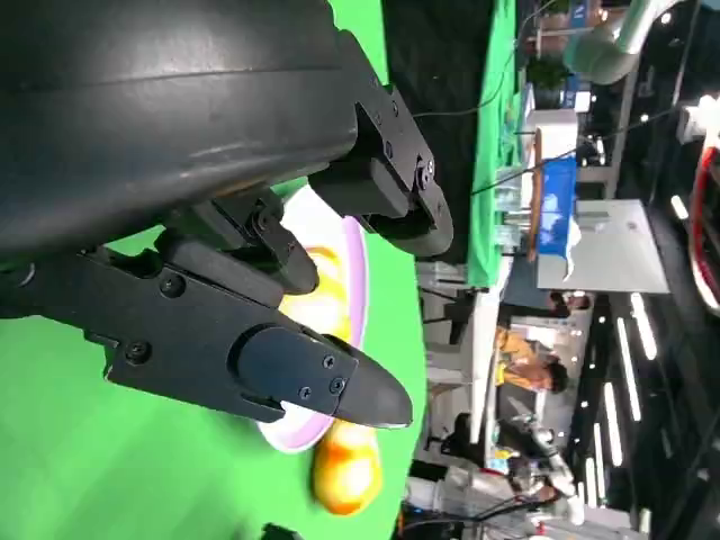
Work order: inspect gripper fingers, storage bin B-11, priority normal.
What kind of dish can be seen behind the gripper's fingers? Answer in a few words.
A plate
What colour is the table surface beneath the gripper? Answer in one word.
Green
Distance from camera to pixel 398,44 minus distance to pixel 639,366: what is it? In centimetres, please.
-413.0 centimetres
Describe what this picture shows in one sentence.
A black robot gripper reaches over a pale pink plate holding yellowish food-like items on a green table, with a similar item beside the plate and a busy indoor hall with people in the background.
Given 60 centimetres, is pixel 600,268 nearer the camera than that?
no
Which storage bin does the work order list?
The work order lists storage bin B-11.
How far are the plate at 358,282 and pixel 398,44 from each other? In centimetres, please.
62.5 centimetres
